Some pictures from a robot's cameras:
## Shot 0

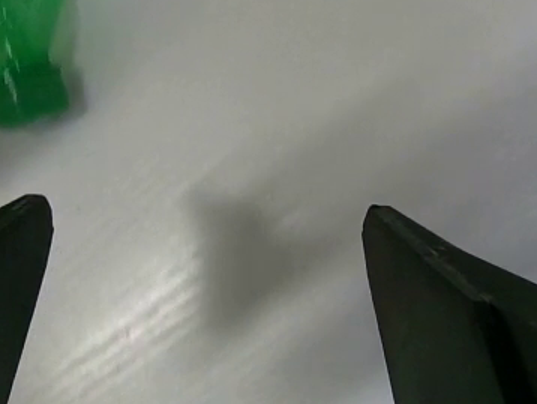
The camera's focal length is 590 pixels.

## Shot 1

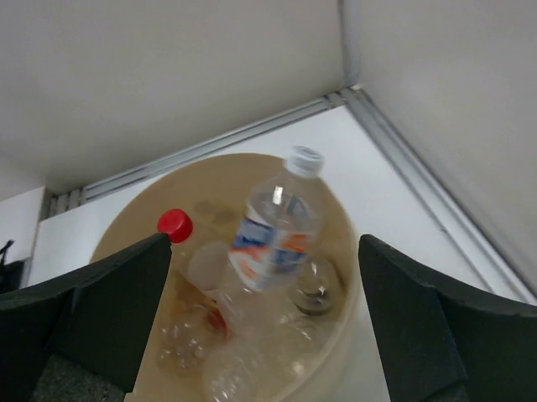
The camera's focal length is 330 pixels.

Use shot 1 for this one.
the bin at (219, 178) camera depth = 0.345 m
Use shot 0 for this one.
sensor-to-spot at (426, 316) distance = 0.106 m
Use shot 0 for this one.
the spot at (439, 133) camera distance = 0.220 m
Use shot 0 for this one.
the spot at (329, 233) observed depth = 0.224 m
